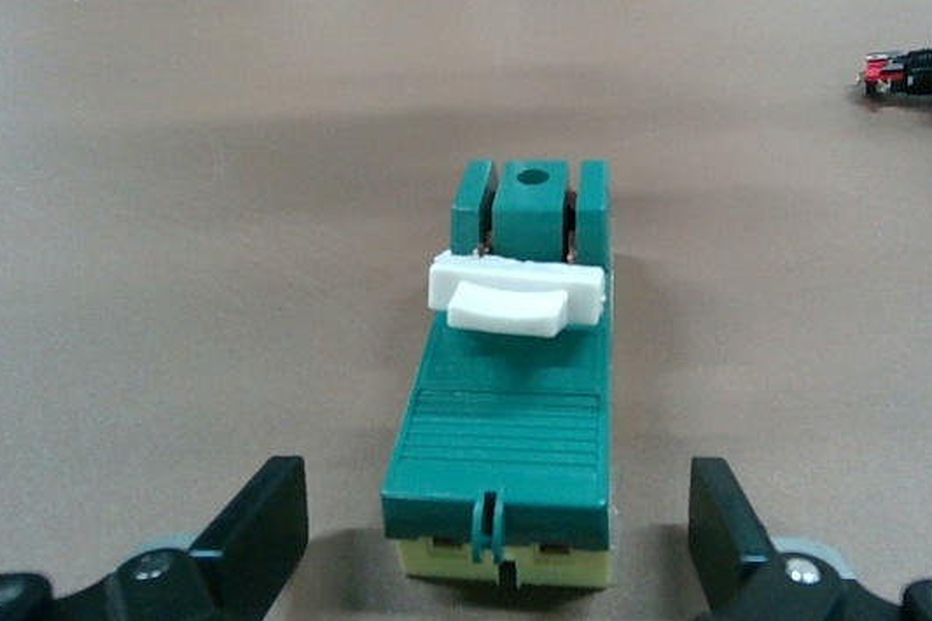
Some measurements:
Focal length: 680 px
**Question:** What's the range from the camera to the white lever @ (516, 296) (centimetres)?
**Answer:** About 15.4 cm from the camera.

